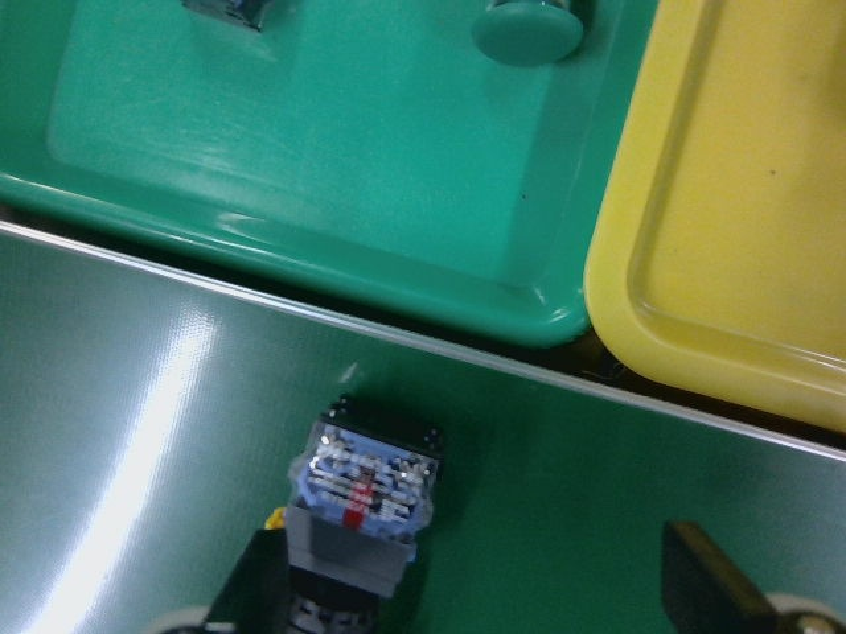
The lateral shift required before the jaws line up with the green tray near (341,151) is forty-five millimetres left.
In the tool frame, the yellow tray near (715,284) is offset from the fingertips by one hundred millimetres right, sixty-one millimetres up and eighty-five millimetres forward.
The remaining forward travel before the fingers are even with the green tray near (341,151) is ninety-six millimetres.
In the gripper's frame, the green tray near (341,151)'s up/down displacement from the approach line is one hundred thirteen millimetres up.
